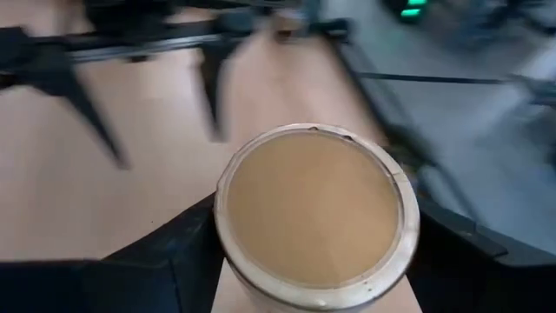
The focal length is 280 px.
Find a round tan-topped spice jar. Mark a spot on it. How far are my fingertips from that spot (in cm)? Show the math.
Where the fingertips would meet: pixel (304, 204), depth ≈ 10.9 cm
Round tan-topped spice jar: pixel (312, 209), depth ≈ 8.2 cm
Ahead = object depth − fingertip depth = 8.2 − 10.9 = -2.7 cm
Right of the fingertips ≈ 0.0 cm
Down from the fingertips ≈ -0.3 cm
Total distance = √(ahead² + right² + down²) = √((-2.7)² + 0.0² + (-0.3)²) = 2.7 cm
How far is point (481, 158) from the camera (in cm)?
198.2
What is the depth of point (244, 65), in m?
0.457
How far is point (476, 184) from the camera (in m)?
1.791
